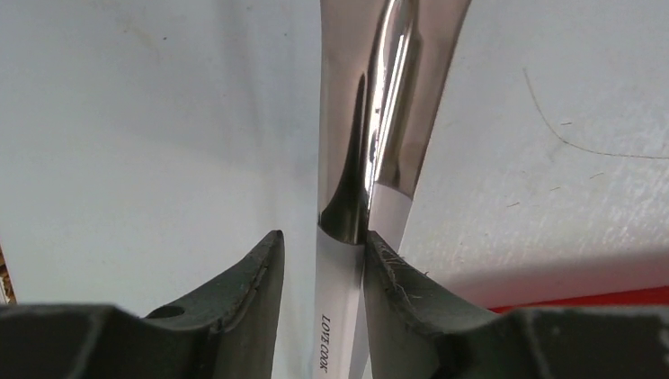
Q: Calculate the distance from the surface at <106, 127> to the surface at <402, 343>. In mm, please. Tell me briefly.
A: About 155mm apart.
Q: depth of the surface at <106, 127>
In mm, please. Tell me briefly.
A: Its depth is about 165mm.
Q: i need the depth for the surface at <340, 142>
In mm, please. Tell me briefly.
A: Somewhere near 153mm.
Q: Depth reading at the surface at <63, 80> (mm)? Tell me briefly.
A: Somewhere near 158mm.
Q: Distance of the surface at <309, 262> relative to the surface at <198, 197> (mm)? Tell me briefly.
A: It comes to 62mm.
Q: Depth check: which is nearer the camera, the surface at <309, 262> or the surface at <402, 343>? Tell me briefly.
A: Should be the surface at <402, 343>.
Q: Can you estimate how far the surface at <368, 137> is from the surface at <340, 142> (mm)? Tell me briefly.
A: About 11mm apart.
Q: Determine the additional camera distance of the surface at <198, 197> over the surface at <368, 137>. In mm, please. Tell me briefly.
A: The surface at <198, 197> sits 27mm further back.
